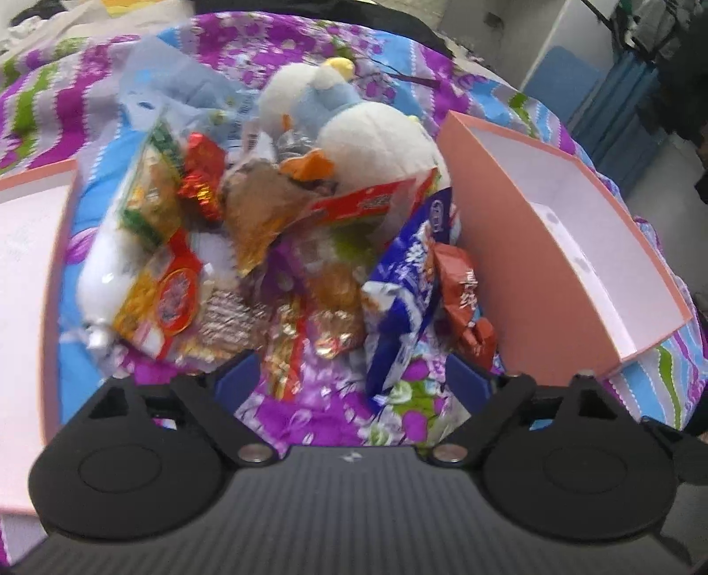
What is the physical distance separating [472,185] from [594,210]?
12.01 inches

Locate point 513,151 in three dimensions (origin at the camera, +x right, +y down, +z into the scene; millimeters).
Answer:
(241, -189, 430)

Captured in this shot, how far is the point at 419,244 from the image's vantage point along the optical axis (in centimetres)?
25.3

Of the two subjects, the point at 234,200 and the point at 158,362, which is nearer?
the point at 158,362

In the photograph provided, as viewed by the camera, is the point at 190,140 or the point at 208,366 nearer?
the point at 208,366

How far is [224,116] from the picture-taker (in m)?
0.331

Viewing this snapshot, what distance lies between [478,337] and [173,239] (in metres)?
0.270

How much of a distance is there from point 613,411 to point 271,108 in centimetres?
35.2

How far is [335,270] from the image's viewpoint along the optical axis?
258 mm

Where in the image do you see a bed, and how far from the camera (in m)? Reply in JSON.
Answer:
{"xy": [336, 415], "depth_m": 0.219}

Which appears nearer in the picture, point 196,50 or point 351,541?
point 351,541

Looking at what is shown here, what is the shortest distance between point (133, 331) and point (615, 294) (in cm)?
61.3

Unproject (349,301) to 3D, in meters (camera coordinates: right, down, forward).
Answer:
(-0.003, 0.019, 0.262)

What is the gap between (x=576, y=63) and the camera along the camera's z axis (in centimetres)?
113.1

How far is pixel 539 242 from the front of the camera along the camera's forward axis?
24.8 cm

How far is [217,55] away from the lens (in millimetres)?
366

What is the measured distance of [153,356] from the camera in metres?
0.190

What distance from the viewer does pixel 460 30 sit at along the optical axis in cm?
151.7
